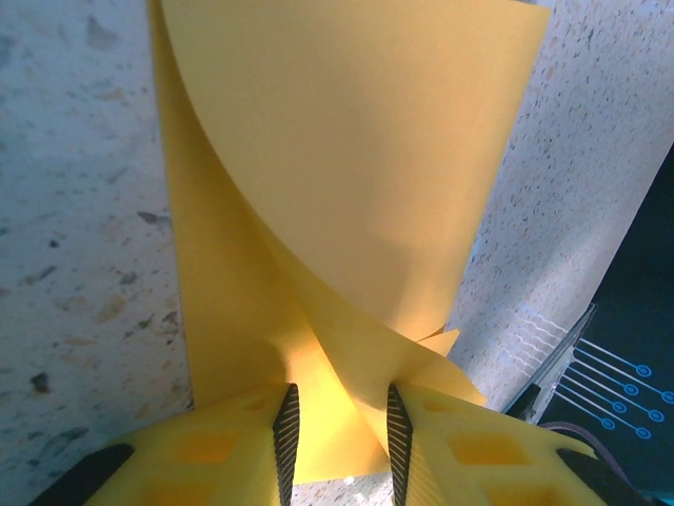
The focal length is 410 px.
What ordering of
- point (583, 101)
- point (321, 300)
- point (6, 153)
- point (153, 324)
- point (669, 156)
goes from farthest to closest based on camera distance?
point (669, 156) → point (583, 101) → point (321, 300) → point (153, 324) → point (6, 153)

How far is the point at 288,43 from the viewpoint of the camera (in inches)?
2.25

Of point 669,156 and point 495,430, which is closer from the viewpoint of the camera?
point 495,430

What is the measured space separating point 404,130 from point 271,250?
0.038 meters

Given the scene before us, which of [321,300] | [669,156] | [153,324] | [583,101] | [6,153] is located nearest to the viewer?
[6,153]

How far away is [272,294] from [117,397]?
30mm

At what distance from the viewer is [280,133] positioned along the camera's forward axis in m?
0.063

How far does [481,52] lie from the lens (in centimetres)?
9.3

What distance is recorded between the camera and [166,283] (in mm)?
60

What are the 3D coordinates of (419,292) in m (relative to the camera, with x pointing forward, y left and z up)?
(0.122, -0.024, -0.012)

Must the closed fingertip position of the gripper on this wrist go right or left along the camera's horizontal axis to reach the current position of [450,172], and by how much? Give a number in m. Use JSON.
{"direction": "right", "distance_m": 0.028}

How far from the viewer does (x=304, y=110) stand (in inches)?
2.54

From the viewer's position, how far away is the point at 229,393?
0.080m

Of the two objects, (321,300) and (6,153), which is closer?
(6,153)

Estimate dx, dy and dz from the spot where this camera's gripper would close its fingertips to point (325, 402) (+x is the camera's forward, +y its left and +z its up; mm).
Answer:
(17, 4, -6)

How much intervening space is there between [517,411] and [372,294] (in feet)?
1.307

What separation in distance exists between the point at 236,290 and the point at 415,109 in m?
0.051

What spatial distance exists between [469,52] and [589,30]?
0.075m

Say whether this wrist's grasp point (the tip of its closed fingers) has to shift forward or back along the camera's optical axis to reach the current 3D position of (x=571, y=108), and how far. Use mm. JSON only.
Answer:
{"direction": "forward", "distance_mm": 60}

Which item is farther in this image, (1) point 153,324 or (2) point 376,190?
(2) point 376,190

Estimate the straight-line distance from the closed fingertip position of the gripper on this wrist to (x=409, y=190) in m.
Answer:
0.051

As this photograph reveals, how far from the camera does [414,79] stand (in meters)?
0.080

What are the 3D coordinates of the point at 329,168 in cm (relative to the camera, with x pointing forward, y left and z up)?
(7.4, 0.1, 1.5)

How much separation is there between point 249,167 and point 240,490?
1.74 inches

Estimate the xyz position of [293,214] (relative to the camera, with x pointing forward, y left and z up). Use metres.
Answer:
(0.073, 0.008, 0.007)

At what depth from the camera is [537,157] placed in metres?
0.150

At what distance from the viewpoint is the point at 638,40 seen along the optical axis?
0.177 meters
